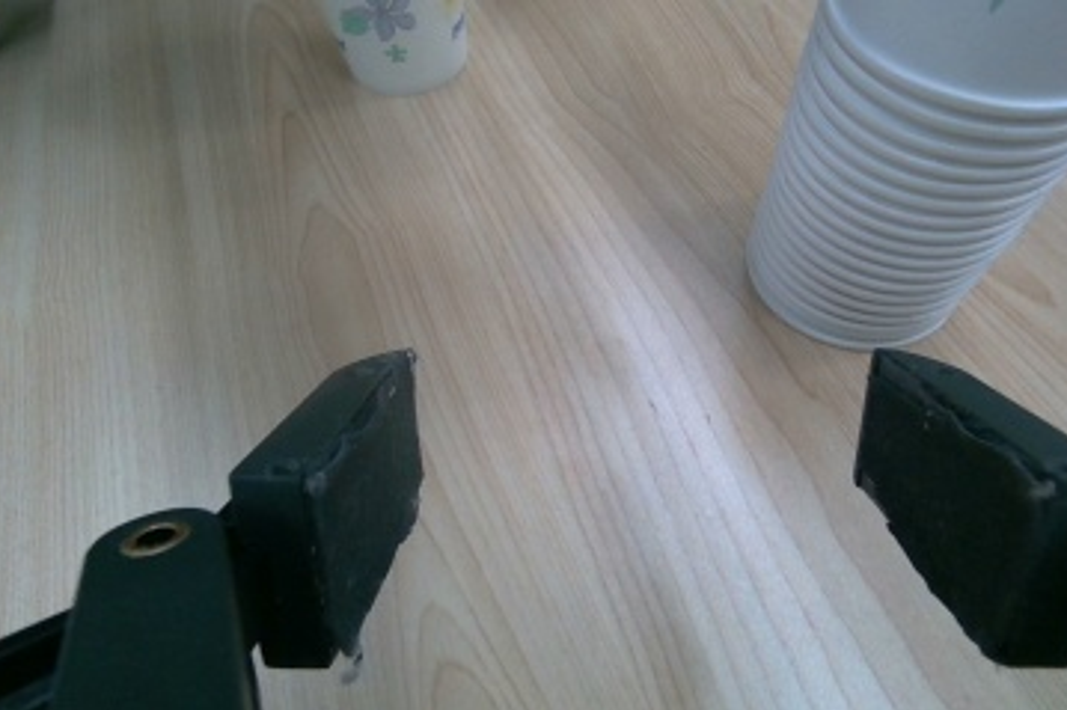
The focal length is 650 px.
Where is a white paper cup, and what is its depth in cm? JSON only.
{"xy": [402, 37], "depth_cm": 25.8}
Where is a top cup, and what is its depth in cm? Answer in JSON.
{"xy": [1050, 54], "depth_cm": 12.3}
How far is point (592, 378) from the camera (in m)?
0.21
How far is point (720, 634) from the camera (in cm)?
16.9
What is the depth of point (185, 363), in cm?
21.4
